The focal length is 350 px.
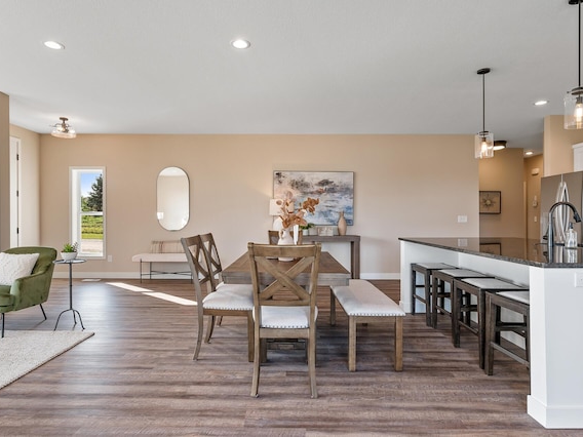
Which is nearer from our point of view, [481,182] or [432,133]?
[432,133]

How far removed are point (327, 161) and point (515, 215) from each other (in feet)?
15.2

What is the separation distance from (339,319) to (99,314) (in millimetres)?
2722

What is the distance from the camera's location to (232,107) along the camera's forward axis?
4724mm

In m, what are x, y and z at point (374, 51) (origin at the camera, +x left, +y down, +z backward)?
(-0.74, -1.49, -3.10)

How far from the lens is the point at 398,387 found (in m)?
2.26

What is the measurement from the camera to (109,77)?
3.75 meters

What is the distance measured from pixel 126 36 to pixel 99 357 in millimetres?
2608

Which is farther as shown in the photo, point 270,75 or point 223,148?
point 223,148

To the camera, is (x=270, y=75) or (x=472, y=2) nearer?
(x=472, y=2)

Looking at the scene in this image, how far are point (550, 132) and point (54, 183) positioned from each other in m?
8.19

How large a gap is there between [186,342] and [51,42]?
2.83 meters

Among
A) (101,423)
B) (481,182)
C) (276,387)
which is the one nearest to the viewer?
(101,423)

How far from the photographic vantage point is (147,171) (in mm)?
6310

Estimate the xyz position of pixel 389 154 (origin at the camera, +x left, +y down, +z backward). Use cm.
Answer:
(-178, -116, -628)

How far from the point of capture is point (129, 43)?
2996mm

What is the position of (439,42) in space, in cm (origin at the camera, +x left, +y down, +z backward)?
(-126, -149, -292)

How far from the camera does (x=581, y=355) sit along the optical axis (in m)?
1.83

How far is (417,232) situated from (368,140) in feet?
6.21

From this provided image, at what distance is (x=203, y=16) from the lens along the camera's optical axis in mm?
2577

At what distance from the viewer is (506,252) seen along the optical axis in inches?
90.9

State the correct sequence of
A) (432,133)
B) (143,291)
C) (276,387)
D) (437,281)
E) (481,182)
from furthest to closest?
(481,182)
(432,133)
(143,291)
(437,281)
(276,387)

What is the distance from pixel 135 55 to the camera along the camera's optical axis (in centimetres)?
323
